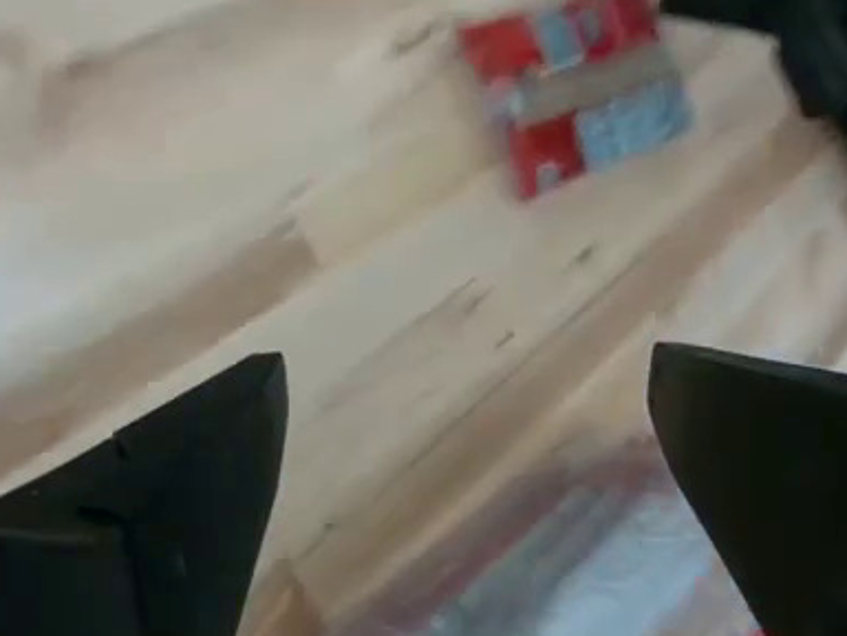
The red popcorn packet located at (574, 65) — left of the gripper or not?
No
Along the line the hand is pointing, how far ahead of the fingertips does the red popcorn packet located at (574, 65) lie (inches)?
The remaining forward travel before the fingers are even with the red popcorn packet located at (574, 65) is 15.0 in.
